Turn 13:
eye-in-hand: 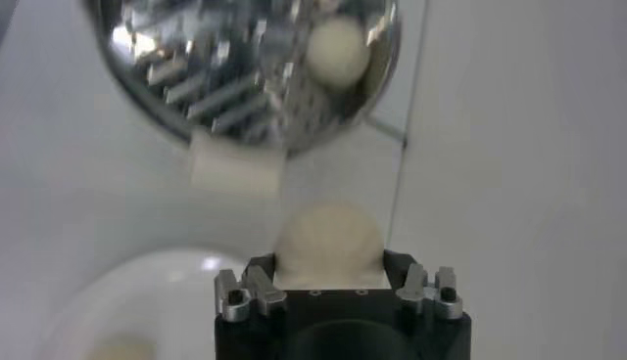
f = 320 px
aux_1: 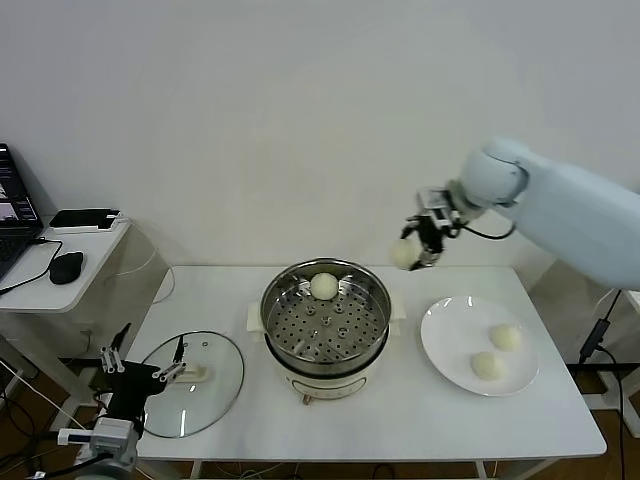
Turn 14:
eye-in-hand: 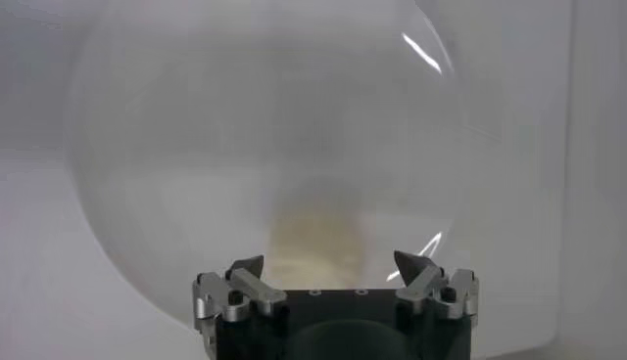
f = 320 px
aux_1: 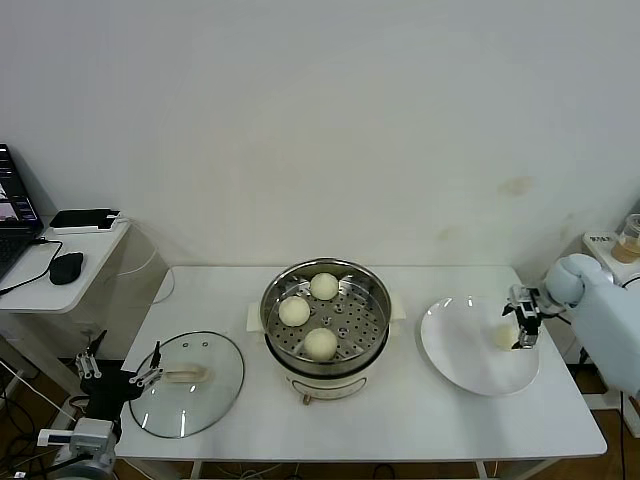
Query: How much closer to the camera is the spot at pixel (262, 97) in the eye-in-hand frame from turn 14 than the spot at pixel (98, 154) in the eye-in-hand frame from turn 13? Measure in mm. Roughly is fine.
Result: 149 mm
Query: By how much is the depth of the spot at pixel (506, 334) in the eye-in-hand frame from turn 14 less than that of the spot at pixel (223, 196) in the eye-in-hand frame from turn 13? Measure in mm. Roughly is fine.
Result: 107 mm
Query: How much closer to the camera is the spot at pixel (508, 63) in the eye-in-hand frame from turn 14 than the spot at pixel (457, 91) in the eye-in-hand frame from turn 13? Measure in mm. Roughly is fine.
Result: 306 mm
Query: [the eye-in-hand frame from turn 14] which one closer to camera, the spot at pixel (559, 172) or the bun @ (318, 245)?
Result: the bun @ (318, 245)
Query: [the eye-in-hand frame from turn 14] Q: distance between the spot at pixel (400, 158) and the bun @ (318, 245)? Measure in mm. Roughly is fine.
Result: 108 mm
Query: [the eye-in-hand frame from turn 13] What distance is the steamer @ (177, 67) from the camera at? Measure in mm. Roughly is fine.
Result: 319 mm
